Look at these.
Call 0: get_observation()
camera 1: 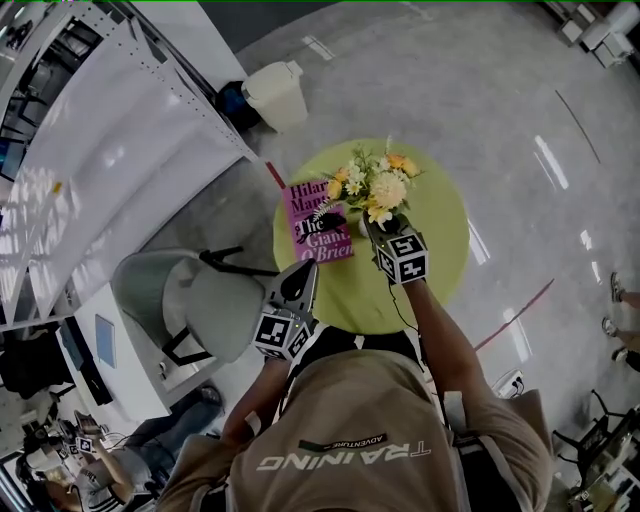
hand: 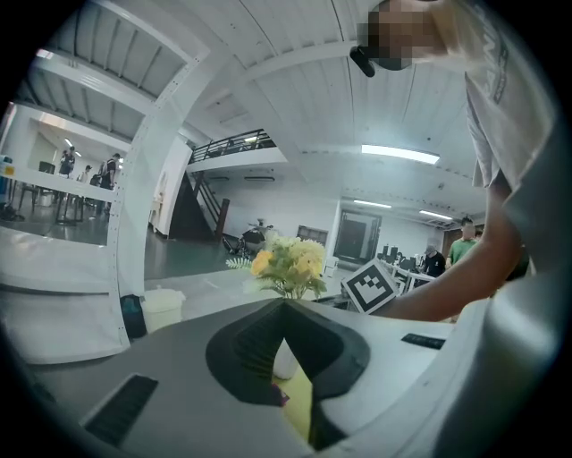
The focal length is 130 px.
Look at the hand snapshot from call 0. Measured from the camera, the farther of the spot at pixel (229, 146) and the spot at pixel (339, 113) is the spot at pixel (229, 146).
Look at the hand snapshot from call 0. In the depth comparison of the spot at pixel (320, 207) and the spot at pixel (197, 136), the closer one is the spot at pixel (320, 207).
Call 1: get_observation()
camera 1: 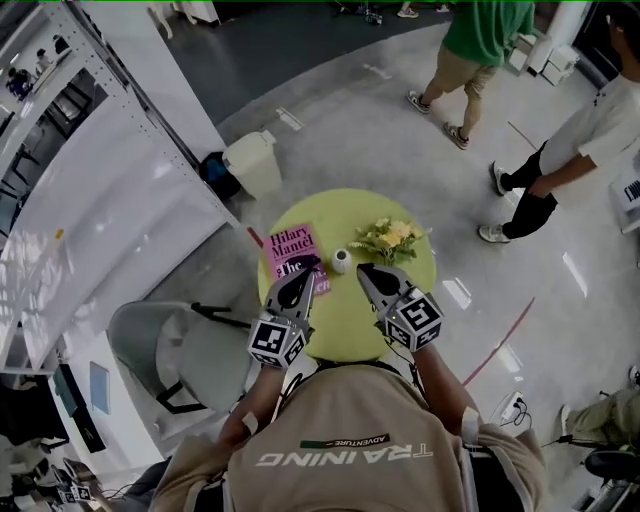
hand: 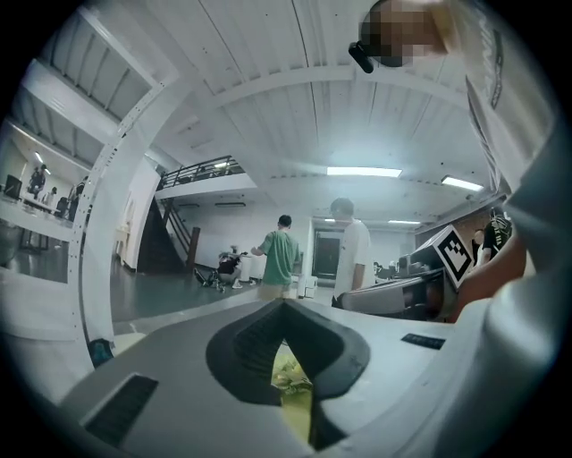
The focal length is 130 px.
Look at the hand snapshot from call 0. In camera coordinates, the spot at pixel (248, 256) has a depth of 2.76 metres.
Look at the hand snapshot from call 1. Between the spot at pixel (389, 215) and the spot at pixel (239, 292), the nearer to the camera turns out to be the spot at pixel (239, 292).
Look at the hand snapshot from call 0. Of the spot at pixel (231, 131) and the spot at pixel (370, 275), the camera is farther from the spot at pixel (231, 131).
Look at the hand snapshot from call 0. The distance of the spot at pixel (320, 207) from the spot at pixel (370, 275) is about 3.88 metres.
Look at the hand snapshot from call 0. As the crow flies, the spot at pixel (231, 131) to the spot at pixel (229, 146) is 2.47 metres.
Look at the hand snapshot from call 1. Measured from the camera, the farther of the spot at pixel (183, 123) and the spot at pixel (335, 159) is the spot at pixel (183, 123).
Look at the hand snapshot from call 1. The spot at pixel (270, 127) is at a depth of 1.74 metres.
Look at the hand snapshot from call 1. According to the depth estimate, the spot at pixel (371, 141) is 1.66 metres from the camera.
